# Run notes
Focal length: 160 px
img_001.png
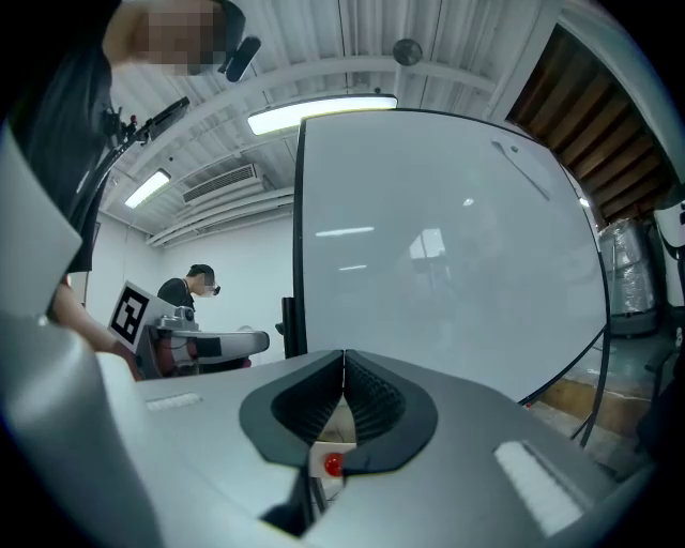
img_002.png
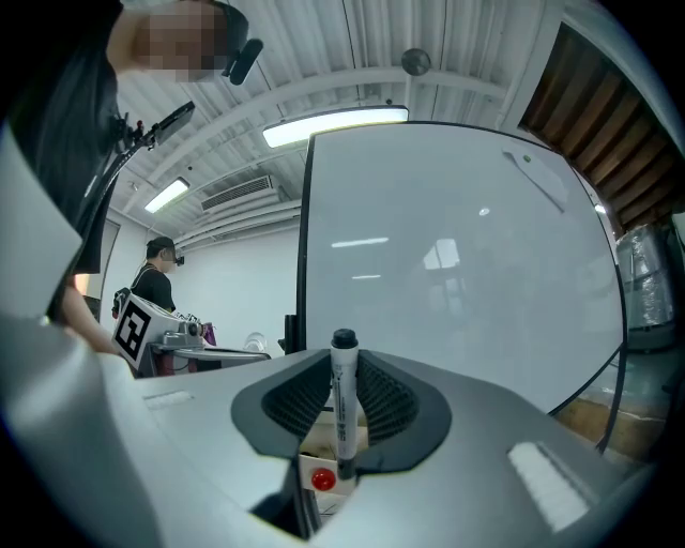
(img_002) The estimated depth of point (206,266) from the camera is 284.6 cm.
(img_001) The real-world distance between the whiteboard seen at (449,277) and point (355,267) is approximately 18.8 cm.
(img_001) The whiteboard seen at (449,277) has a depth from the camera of 28.2 cm.
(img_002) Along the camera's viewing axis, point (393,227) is 31.9 cm out.
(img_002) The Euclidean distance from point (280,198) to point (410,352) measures 253.2 cm.
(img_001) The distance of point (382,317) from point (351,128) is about 52.1 cm.
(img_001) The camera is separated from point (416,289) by 28.3 cm.
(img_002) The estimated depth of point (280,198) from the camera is 219.4 cm.
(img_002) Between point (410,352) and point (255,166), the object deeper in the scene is point (255,166).
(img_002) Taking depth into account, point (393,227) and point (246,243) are 319.2 cm apart.
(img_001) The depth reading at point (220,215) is 220.7 cm.
